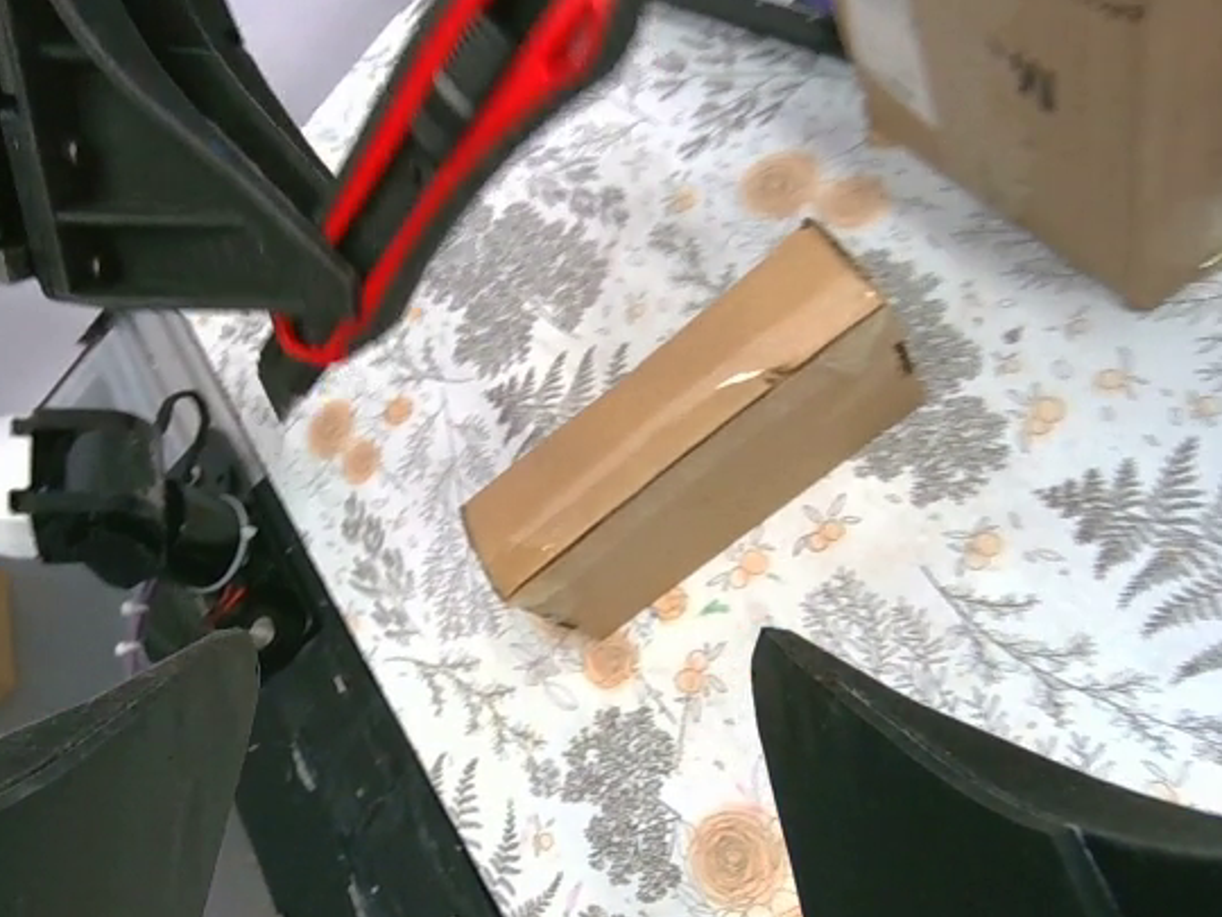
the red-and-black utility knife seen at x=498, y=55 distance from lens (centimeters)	19.2
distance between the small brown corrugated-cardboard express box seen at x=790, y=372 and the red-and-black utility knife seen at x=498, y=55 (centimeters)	16.6
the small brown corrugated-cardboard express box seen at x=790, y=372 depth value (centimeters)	31.5
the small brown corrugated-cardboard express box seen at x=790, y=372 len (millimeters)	174
